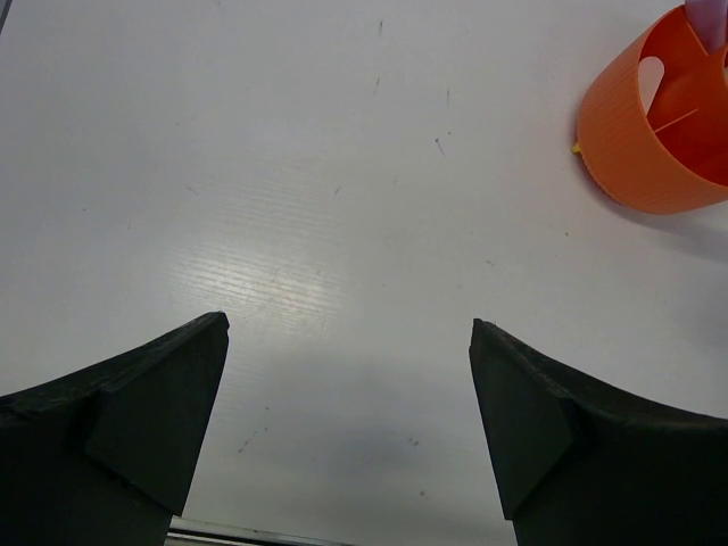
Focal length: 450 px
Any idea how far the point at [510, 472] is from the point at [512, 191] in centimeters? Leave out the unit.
32.4
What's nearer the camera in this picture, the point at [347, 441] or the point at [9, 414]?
point at [9, 414]
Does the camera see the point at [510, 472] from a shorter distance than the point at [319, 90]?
Yes.
